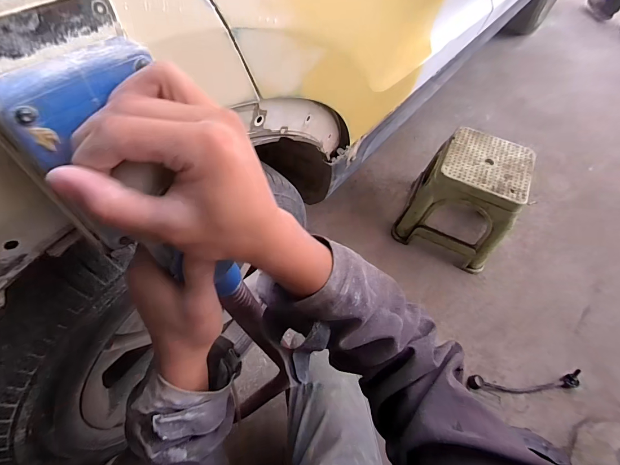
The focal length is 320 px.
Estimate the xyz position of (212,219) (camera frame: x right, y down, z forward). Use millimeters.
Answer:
(-50, -7, 166)

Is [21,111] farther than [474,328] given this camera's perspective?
No

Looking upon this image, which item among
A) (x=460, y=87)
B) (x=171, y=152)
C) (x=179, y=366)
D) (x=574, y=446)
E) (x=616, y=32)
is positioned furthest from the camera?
(x=616, y=32)

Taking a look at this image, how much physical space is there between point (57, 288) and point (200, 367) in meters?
0.211

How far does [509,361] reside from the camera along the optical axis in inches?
37.55

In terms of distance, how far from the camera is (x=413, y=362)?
11.79 inches

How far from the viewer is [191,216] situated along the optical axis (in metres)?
0.162

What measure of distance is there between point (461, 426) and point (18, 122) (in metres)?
0.372

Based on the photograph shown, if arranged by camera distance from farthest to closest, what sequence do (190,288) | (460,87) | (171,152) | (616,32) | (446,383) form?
(616,32) > (460,87) > (446,383) > (190,288) > (171,152)

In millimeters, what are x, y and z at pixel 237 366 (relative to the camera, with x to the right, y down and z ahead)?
(-69, 127, 304)

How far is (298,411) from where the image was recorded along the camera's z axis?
63.3cm

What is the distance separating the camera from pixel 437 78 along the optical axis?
1.080 meters

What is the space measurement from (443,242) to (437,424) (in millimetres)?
868

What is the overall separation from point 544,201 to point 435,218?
0.436 m

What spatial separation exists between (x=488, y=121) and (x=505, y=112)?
0.238 ft

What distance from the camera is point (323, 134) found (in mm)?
568

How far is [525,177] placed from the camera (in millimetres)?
908

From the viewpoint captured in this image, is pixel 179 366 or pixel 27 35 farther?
pixel 179 366

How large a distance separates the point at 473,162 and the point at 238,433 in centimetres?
99.2

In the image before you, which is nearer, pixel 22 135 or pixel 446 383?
pixel 22 135

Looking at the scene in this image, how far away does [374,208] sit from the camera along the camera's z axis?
3.946ft

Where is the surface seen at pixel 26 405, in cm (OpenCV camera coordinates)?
(-32.7, 19.9, 36.8)

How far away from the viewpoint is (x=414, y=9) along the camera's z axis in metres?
0.558
